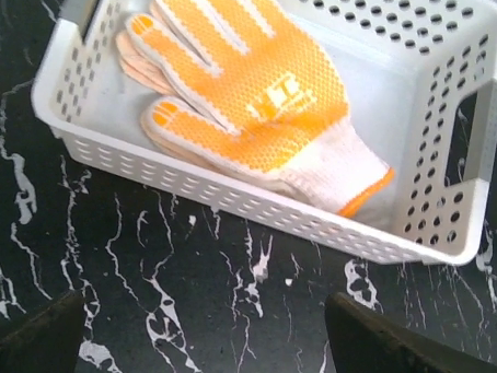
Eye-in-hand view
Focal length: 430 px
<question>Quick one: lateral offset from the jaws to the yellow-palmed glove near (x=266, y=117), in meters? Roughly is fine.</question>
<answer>0.04 m to the right</answer>
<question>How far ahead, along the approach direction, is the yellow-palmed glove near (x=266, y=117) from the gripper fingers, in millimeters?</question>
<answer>203 mm</answer>
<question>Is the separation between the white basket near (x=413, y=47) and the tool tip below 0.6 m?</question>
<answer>yes</answer>
